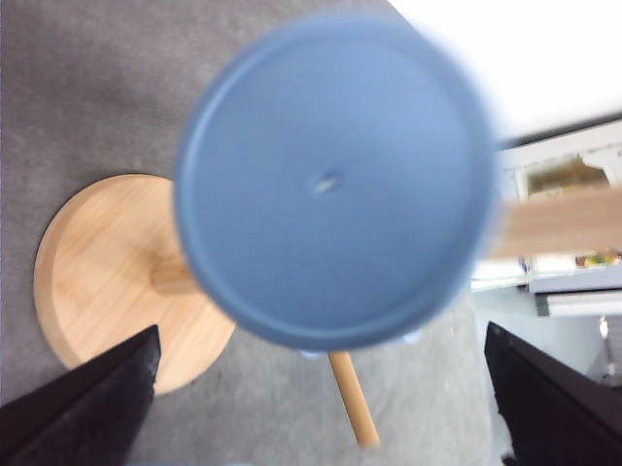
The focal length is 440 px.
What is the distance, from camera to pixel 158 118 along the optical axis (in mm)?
340

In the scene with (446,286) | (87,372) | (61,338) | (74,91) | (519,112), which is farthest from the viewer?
(519,112)

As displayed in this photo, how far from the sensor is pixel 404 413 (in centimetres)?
57.5

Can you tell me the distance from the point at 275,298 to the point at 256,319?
0.40 inches

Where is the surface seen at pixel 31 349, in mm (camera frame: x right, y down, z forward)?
(-163, 65, 248)

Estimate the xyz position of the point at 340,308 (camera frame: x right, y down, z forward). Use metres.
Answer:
(0.006, 0.026, 0.153)

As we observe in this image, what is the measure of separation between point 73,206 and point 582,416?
0.281 metres

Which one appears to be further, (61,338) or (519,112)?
(519,112)

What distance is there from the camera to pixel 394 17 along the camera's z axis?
0.756m

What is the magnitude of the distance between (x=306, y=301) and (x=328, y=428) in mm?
337

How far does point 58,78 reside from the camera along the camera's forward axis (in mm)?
283

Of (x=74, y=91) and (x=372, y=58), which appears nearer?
(x=372, y=58)

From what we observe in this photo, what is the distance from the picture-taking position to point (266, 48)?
165 millimetres

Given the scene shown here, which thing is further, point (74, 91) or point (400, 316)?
point (74, 91)

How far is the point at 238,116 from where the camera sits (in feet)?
0.539

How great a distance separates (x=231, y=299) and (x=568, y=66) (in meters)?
1.102

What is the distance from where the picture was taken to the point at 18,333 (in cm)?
24.4

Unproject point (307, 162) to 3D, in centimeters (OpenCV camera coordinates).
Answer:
(-0.6, -2.6, 16.2)

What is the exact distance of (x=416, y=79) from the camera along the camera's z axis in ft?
0.535

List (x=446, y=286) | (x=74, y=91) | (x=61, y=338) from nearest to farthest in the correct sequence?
1. (x=446, y=286)
2. (x=61, y=338)
3. (x=74, y=91)

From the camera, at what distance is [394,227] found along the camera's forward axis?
0.513 ft

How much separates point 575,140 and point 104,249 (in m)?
1.442
